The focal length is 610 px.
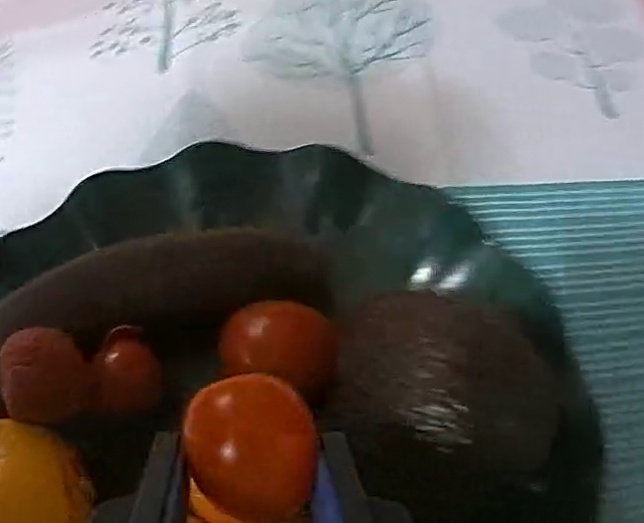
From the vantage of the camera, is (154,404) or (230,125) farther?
(230,125)

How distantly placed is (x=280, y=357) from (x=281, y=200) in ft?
0.22

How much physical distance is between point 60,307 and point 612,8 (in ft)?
1.03

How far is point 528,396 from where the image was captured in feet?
0.47

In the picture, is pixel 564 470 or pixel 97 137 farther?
pixel 97 137

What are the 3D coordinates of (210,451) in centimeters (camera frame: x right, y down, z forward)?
(-1.9, 3.4, 10.2)

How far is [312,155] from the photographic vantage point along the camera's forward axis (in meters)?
0.22

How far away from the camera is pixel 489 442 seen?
0.456ft

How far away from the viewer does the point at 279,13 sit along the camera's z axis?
11.97 inches

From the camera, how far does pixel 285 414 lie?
0.11m

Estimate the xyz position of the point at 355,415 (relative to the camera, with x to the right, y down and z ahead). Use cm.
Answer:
(0.9, 4.0, 15.5)

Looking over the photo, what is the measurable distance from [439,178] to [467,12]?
113mm

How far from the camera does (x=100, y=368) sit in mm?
178

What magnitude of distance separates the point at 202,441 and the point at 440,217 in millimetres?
126

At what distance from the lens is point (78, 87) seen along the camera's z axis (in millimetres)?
291

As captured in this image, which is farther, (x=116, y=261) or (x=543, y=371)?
(x=116, y=261)

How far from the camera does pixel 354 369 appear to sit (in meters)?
0.16
